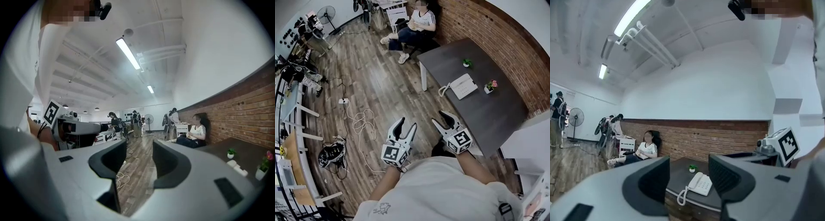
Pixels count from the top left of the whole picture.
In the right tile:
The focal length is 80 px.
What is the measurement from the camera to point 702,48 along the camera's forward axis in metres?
1.621

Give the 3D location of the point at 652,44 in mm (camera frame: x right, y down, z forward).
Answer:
(-697, -1328, 1316)

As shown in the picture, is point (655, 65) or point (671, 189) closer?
point (671, 189)

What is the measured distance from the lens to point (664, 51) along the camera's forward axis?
4.906ft

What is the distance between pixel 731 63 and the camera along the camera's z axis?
1.196 meters

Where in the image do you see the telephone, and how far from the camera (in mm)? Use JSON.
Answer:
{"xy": [700, 183], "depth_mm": 503}

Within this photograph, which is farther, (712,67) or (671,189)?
(712,67)

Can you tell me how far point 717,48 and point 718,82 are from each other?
882 millimetres

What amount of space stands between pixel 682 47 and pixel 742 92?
1.684m

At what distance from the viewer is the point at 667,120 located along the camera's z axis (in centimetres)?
165.1

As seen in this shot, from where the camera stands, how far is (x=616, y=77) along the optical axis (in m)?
2.841

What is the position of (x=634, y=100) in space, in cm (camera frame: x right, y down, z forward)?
(-195.3, -37.0, 269.7)

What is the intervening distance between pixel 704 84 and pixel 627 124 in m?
3.327

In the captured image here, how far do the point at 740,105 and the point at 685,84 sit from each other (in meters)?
1.070

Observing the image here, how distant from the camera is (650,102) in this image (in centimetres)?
206.4

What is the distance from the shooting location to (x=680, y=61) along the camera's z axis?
1.920m

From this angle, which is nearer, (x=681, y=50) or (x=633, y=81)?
(x=681, y=50)

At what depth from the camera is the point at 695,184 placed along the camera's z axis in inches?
18.94
